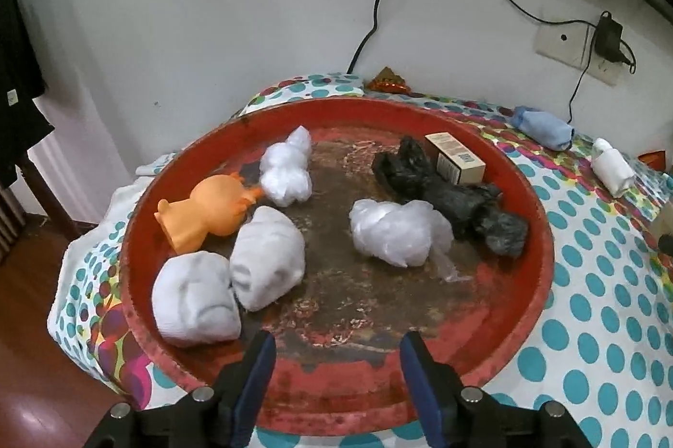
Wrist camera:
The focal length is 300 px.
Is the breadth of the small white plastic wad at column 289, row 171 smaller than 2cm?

No

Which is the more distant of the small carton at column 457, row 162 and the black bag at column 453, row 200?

The small carton is more distant.

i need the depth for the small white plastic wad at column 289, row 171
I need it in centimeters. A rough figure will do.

Somewhere near 23cm.

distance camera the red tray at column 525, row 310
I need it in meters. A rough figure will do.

0.13m, roughly.

